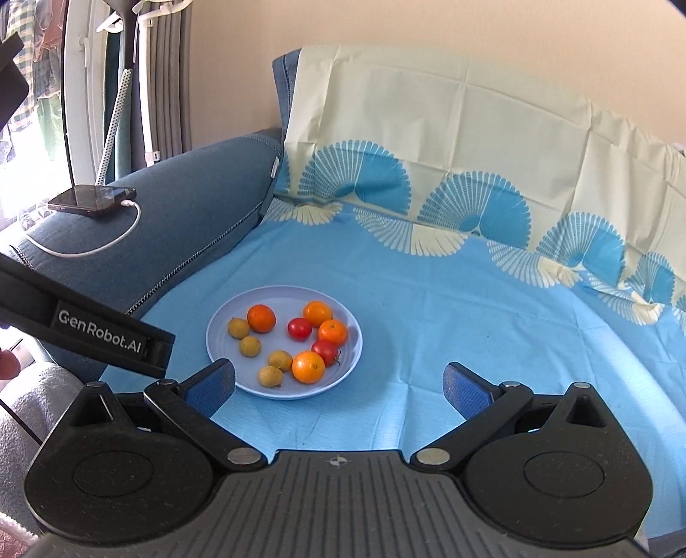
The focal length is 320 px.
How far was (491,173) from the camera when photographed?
24.10 inches

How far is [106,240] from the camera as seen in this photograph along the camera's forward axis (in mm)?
313

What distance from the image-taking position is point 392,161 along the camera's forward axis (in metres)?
0.652

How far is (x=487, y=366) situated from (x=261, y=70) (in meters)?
0.957

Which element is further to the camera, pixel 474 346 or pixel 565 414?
pixel 474 346

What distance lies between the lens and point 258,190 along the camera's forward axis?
2.131 ft

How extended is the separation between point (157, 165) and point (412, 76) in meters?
0.550

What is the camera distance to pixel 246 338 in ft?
1.223

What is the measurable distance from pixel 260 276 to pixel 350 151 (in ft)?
1.165

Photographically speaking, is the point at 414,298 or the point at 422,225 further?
the point at 422,225

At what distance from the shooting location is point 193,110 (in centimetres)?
90.8

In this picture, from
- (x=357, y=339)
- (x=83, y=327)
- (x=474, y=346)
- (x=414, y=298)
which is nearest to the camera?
(x=83, y=327)

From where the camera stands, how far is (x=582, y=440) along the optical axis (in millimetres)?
52

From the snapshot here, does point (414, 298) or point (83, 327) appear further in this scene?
point (414, 298)

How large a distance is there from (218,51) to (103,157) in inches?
19.87

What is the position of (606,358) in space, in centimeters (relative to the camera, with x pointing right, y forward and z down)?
(46.2, 40.3, 12.1)

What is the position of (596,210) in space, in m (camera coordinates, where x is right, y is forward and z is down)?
(0.595, 0.553, -0.181)

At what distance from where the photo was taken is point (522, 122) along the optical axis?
21.56 inches

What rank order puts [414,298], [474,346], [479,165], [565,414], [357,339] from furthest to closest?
[479,165] > [414,298] > [474,346] > [357,339] > [565,414]

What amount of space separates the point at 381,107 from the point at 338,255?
0.343 m

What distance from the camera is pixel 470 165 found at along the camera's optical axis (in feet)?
2.030

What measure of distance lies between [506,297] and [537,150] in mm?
349

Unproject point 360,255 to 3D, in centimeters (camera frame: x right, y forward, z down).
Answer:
(3.7, 59.5, -6.2)
